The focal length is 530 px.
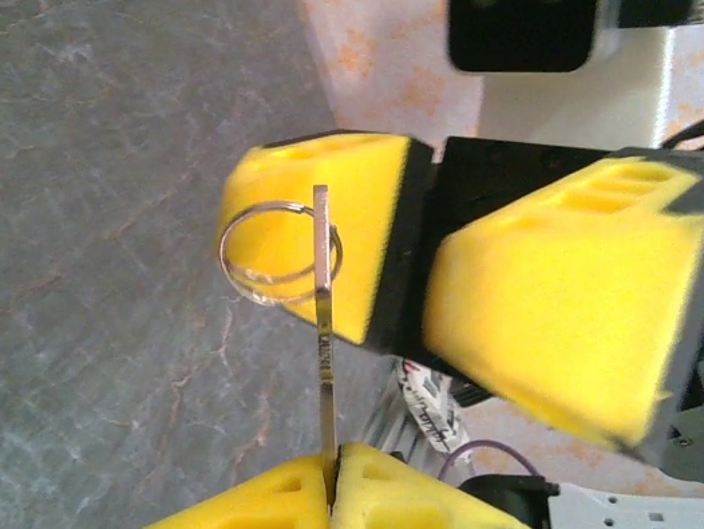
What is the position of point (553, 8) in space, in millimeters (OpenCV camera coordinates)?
(50, -63, 133)

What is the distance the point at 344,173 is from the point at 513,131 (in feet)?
0.214

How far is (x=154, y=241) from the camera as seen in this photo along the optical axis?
0.303m

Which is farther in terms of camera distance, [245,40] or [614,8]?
[245,40]

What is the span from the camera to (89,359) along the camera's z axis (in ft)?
0.799

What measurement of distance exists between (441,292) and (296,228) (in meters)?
0.041

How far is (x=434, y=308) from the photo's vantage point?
0.082m

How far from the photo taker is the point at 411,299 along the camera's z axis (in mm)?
157

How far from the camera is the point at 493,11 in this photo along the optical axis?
13.9 cm

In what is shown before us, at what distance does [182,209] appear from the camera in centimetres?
33.2

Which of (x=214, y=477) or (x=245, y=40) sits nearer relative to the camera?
(x=214, y=477)

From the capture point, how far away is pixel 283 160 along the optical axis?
120 mm

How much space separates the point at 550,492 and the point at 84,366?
0.329 metres

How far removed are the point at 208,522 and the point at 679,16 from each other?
0.484 feet

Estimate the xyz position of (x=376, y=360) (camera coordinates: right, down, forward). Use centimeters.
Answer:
(2.5, 10.0, 54.7)

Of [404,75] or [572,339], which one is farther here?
[404,75]

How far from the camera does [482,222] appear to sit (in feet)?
0.260
